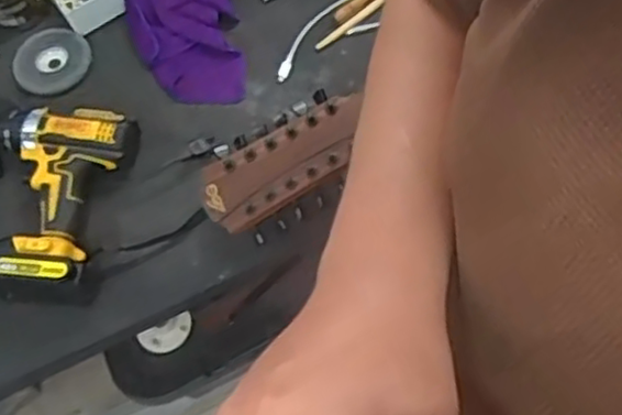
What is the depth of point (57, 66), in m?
0.882
